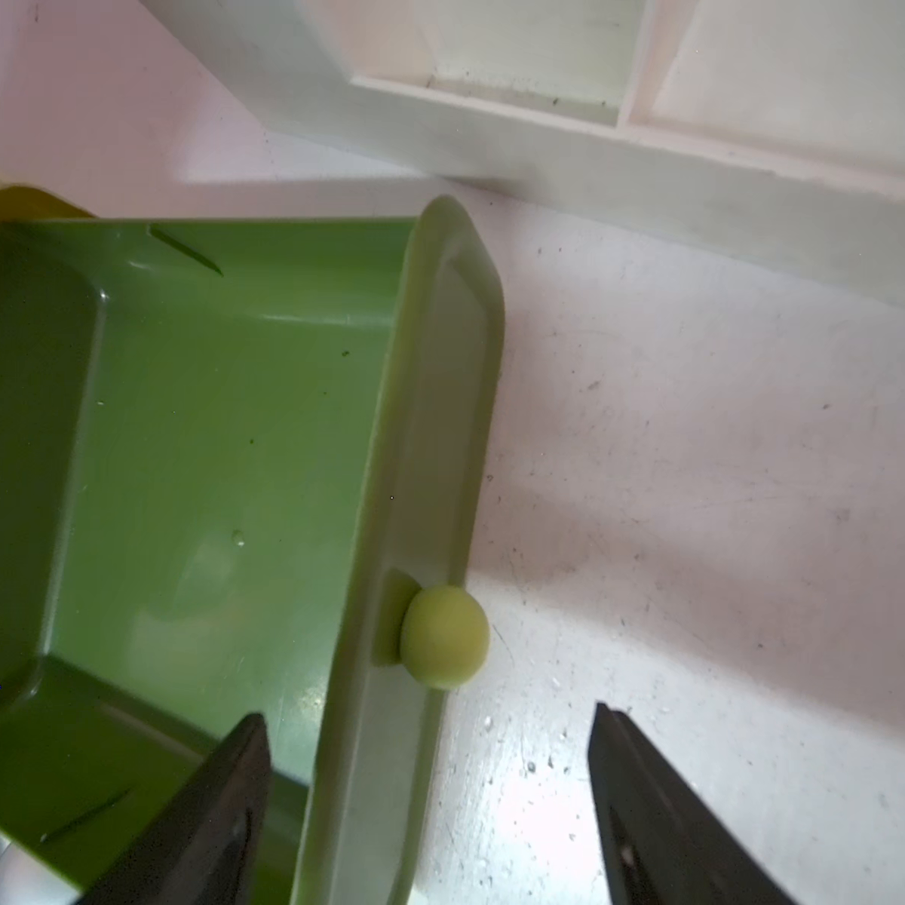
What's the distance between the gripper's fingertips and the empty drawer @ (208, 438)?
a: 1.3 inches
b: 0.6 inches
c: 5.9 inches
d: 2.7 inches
c
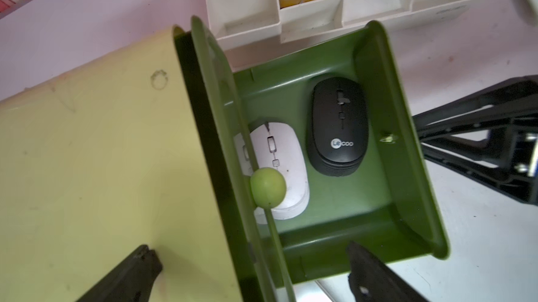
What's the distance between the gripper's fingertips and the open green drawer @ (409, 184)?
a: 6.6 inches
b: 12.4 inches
a
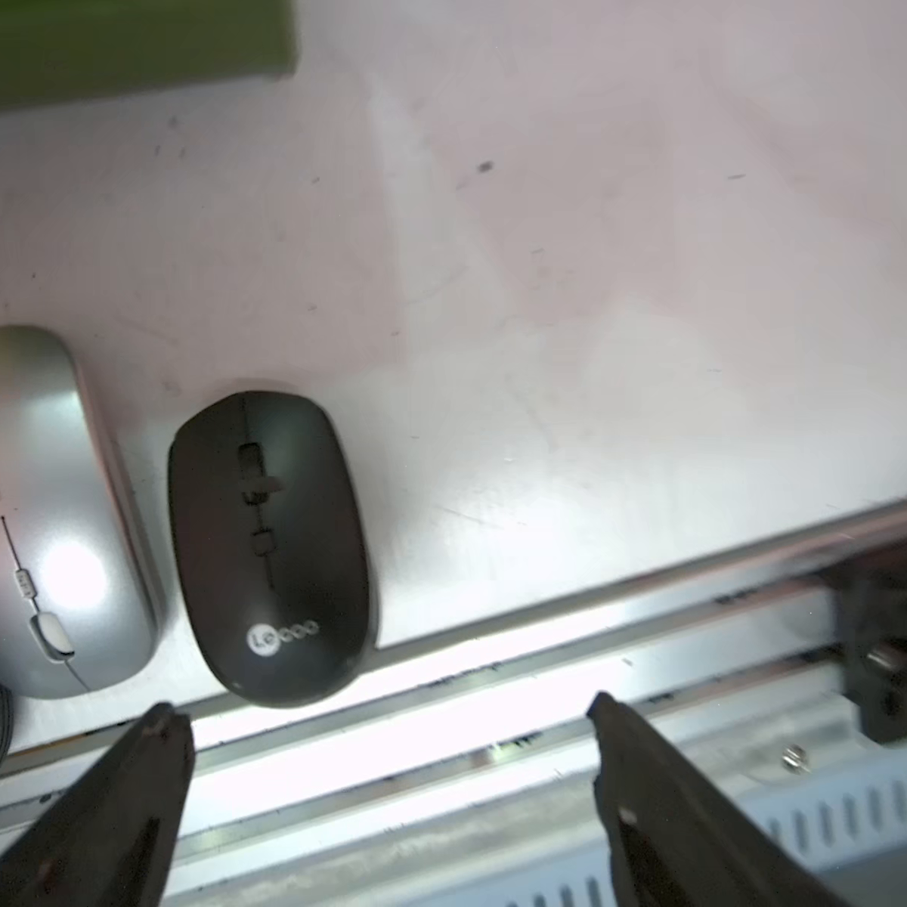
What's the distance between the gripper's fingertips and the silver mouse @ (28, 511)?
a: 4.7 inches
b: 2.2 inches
a
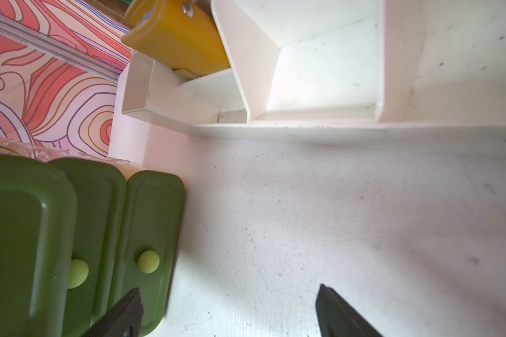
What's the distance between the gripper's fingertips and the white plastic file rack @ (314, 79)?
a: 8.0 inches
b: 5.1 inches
b
